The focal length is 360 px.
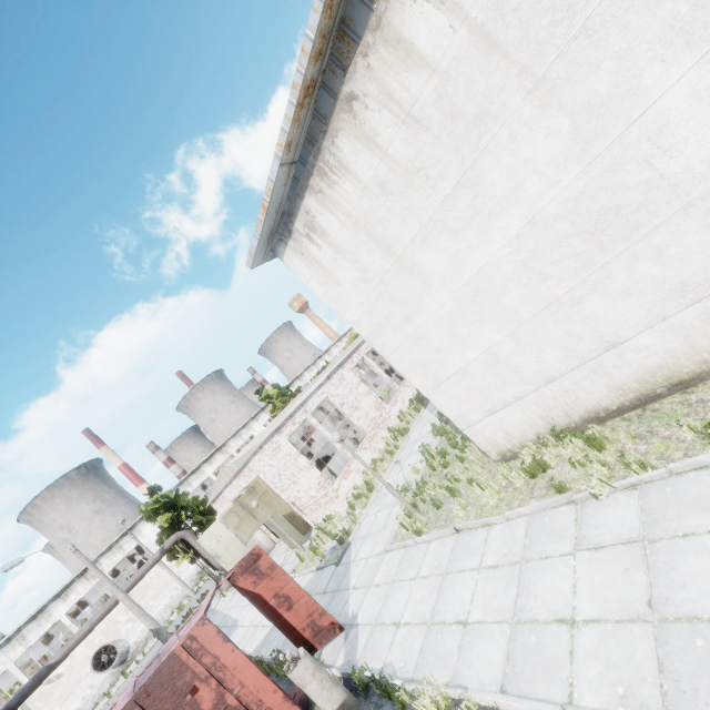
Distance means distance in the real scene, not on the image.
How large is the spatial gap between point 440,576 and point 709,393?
5.88m

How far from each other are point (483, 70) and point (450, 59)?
532 mm

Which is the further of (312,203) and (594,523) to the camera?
(312,203)

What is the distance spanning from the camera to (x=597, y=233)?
5605mm

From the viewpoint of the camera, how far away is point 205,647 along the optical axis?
23.8 feet

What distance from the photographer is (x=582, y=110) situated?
196 inches

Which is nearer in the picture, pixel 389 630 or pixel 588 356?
pixel 588 356

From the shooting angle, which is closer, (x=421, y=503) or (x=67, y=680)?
(x=421, y=503)

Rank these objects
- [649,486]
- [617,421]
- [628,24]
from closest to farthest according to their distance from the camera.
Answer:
[628,24] < [649,486] < [617,421]

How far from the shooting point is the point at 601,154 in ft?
16.8

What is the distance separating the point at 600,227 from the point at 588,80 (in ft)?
6.57

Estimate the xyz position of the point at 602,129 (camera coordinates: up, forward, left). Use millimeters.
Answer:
(3165, 4977, -3476)

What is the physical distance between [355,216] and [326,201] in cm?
74

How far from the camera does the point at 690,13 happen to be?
414 centimetres

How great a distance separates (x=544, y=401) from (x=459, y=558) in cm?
377

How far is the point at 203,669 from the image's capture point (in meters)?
7.16

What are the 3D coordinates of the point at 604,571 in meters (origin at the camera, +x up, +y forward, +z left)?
(-2.95, 4.83, -3.39)

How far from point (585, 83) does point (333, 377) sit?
17182 millimetres

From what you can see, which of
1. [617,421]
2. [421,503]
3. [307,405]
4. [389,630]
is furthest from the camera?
[307,405]

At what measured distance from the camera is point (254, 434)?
52094 millimetres

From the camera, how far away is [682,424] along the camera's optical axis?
222 inches

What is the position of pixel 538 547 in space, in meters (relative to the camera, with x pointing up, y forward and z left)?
(-3.29, 6.07, -3.14)

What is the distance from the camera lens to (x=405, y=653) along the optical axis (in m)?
6.68
